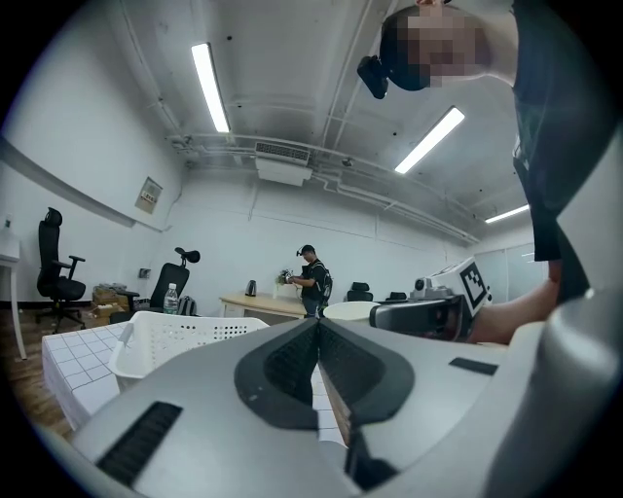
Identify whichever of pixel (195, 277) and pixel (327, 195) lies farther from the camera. Pixel (327, 195).
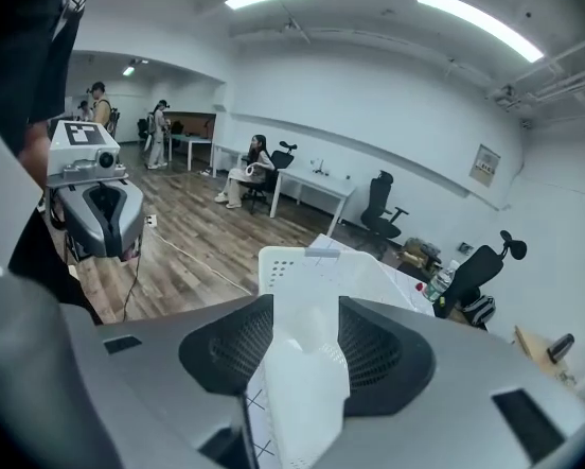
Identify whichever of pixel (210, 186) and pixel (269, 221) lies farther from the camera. Pixel (210, 186).
